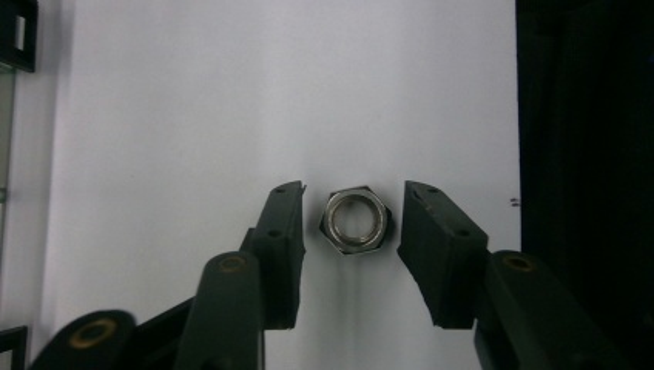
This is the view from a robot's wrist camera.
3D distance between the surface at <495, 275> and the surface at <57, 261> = 142 millimeters
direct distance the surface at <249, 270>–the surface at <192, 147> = 74 millimeters
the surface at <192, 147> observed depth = 120 millimeters
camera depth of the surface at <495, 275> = 61 millimeters
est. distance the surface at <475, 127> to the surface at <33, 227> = 164 millimeters
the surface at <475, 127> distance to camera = 115 millimeters
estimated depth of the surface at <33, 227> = 122 millimeters
